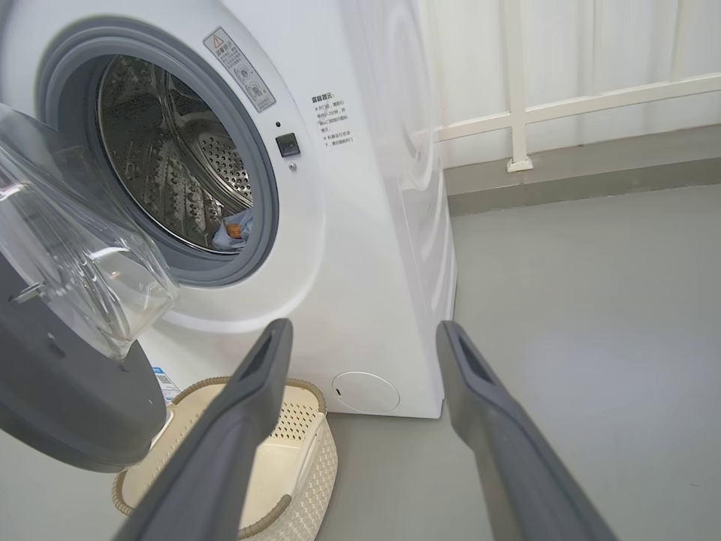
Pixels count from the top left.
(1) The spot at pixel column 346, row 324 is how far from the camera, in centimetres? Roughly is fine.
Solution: The depth is 46 centimetres.
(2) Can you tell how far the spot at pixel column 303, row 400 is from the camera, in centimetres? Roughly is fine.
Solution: Maybe 53 centimetres.
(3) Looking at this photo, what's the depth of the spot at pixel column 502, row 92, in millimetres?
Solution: 933 millimetres, roughly.
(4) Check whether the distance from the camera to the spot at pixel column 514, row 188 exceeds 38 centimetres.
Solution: yes
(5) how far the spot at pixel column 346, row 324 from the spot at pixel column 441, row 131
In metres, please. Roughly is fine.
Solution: Estimated: 0.70 metres.
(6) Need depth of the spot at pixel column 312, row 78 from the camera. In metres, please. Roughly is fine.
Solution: It's about 0.31 metres away.
